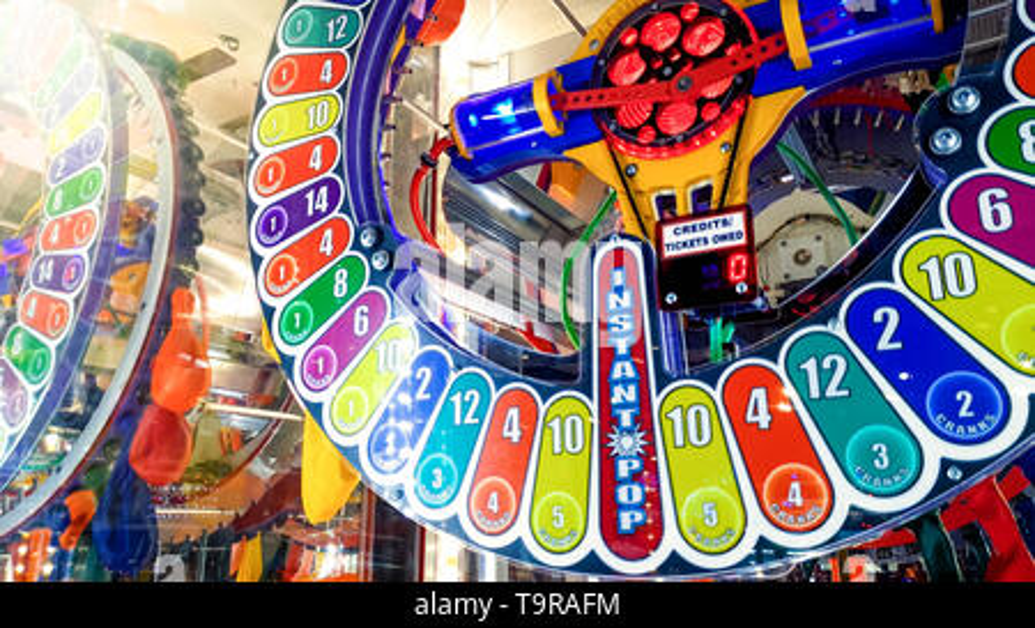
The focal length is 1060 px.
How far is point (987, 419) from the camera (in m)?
0.839
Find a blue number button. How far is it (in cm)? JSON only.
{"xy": [928, 369], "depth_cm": 87.3}
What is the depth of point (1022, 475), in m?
1.084
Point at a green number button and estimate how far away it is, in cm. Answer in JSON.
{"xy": [854, 415], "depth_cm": 89.0}
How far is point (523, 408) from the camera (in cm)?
101.9
